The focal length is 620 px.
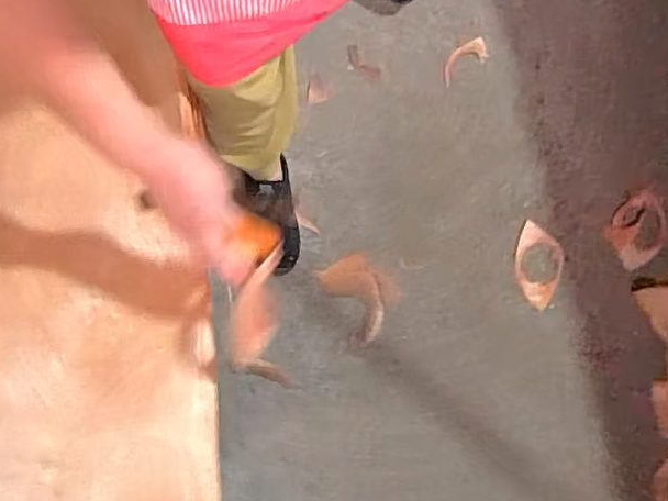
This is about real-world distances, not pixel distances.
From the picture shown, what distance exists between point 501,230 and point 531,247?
0.200 feet

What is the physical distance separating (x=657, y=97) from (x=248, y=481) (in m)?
1.084

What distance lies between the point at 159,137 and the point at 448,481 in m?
0.802

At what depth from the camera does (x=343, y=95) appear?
1.256 m

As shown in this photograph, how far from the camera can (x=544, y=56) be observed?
53.74 inches

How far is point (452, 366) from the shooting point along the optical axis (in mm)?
1107

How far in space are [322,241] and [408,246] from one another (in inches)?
6.15

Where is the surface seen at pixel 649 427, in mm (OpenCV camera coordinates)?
(527, 303, 1110)

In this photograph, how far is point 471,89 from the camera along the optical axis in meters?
1.290

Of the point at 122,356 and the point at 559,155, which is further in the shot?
the point at 559,155

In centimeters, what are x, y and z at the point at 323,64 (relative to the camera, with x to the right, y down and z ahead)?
(-2.7, -36.2, 126.5)

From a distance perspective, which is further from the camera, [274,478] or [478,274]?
[478,274]

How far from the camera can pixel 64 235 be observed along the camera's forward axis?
2.248 feet

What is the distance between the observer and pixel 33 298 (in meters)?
0.661

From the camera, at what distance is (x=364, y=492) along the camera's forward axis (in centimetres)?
103.8

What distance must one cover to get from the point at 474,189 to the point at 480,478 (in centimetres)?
51.8

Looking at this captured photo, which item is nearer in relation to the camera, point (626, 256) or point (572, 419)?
point (572, 419)

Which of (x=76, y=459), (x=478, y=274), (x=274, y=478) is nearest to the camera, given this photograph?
(x=76, y=459)

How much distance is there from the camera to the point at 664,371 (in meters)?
1.143

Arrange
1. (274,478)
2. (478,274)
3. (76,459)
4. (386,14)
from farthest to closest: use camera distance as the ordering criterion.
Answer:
1. (386,14)
2. (478,274)
3. (274,478)
4. (76,459)

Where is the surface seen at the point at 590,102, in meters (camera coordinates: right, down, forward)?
(0.510, -0.294, 1.370)

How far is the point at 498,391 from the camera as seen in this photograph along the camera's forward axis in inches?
43.47

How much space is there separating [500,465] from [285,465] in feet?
1.190
